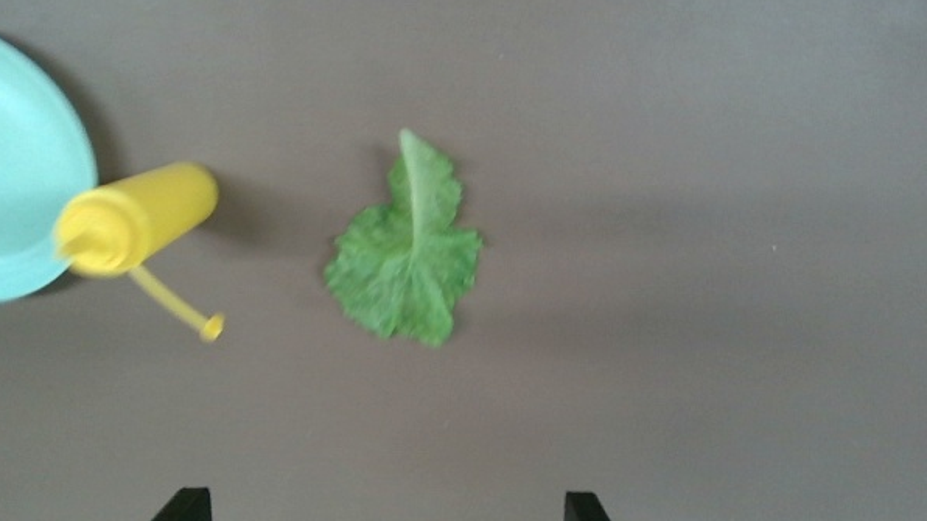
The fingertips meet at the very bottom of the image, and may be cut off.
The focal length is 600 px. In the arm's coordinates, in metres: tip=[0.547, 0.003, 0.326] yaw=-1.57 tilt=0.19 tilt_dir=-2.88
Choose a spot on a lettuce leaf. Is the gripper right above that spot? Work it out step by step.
Lettuce leaf: pixel (400, 272)
Spot straight below the gripper: (394, 244)
Offset right in the image ≈ 0.004 m
Offset up in the image ≈ -0.022 m
Image right, in the arm's axes = (cos(yaw), sin(yaw)) = (cos(-1.57), sin(-1.57)) = (0.001, -1.000)
Image up, in the arm's axes = (-sin(yaw), cos(yaw)) = (1.000, 0.001)
Move = offset right × image right + offset up × image up = 0.004 × (0.001, -1.000) + (-0.022) × (1.000, 0.001) = (-0.022, -0.004) m
Goal = tip + move = (0.547, 0.003) + (-0.022, -0.004) = (0.525, -0.001) m
Distance to move = √((-0.022)² + (-0.004)²) = 0.022 m
Lined up (within 0.02 m)? 0.022 ≥ 0.02, so no
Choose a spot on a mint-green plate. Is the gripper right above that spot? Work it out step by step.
Mint-green plate: pixel (13, 156)
Spot straight below the gripper: (394, 244)
Offset right in the image ≈ -0.277 m
Offset up in the image ≈ 0.071 m
Image right, in the arm's axes = (cos(yaw), sin(yaw)) = (cos(-1.57), sin(-1.57)) = (0.001, -1.000)
Image up, in the arm's axes = (-sin(yaw), cos(yaw)) = (1.000, 0.001)
Move = offset right × image right + offset up × image up = -0.277 × (0.001, -1.000) + 0.071 × (1.000, 0.001) = (0.071, 0.277) m
Goal = tip + move = (0.547, 0.003) + (0.071, 0.277) = (0.618, 0.280) m
Distance to move = √(0.071² + 0.277²) = 0.286 m
Lined up (within 0.02 m)? 0.286 ≥ 0.02, so no
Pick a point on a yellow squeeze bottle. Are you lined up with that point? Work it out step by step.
Yellow squeeze bottle: pixel (112, 226)
Spot straight below the gripper: (394, 244)
Offset right in the image ≈ -0.147 m
Offset up in the image ≈ 0.044 m
Image right, in the arm's axes = (cos(yaw), sin(yaw)) = (cos(-1.57), sin(-1.57)) = (0.001, -1.000)
Image up, in the arm's axes = (-sin(yaw), cos(yaw)) = (1.000, 0.001)
Move = offset right × image right + offset up × image up = -0.147 × (0.001, -1.000) + 0.044 × (1.000, 0.001) = (0.044, 0.147) m
Goal = tip + move = (0.547, 0.003) + (0.044, 0.147) = (0.591, 0.150) m
Distance to move = √(0.044² + 0.147²) = 0.153 m
Lined up (within 0.02 m)? 0.153 ≥ 0.02, so no
